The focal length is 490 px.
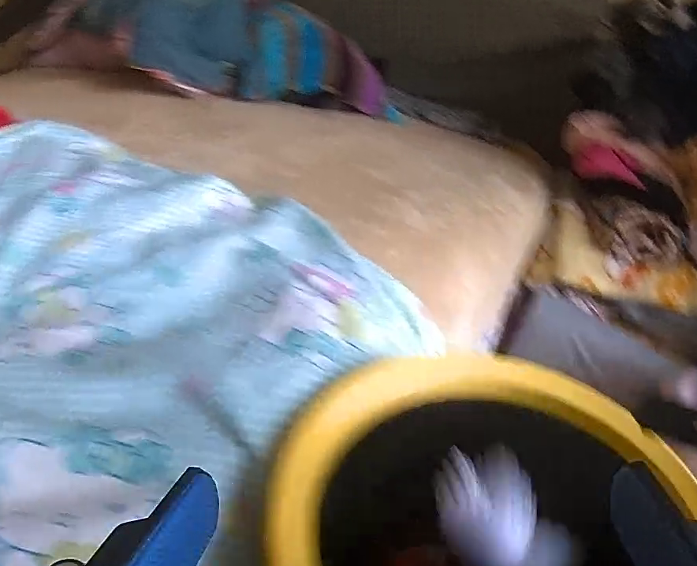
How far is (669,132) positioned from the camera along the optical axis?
0.779m

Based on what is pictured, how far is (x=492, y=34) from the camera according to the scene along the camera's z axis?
1361 millimetres

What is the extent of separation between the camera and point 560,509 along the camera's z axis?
28.7 cm

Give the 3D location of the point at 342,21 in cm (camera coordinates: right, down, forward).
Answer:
(-4.6, -93.1, 155.0)

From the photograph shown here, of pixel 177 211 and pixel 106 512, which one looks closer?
pixel 106 512

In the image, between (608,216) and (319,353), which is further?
(608,216)

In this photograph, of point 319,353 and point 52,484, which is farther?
point 319,353

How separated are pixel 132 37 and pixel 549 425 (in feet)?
3.404

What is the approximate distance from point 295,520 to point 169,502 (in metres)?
0.104

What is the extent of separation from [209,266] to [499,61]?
4.448ft

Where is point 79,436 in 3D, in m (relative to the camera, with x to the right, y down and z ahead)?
(-0.131, 0.068, 0.198)

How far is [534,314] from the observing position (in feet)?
3.096

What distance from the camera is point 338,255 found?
1.289 feet

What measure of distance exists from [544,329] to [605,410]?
687 millimetres

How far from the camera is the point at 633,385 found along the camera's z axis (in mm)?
863

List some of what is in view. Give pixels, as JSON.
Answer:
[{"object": "look", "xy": [505, 519]}]

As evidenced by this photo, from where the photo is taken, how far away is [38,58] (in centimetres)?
125.0

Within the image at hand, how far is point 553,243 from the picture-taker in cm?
93.9
